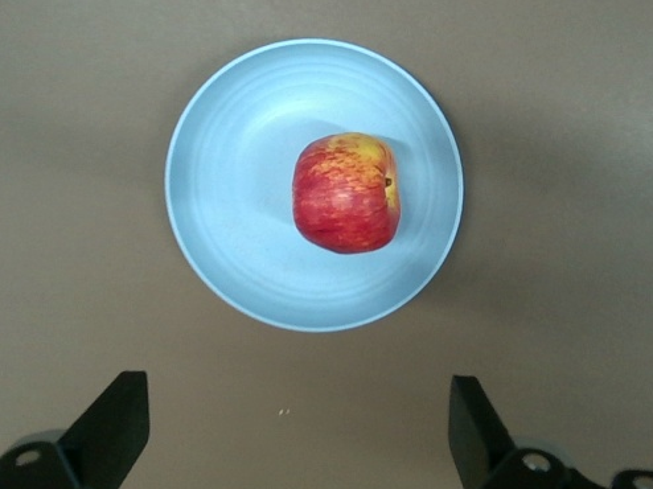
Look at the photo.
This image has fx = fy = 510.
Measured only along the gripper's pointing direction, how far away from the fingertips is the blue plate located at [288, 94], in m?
0.190 m
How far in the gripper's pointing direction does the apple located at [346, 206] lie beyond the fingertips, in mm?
127 mm
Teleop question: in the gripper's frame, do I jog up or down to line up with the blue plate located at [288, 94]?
up
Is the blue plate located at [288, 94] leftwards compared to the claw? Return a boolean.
true
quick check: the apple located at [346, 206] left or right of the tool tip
right
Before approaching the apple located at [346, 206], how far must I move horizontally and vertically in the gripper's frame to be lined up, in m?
right by 0.018 m; up by 0.054 m
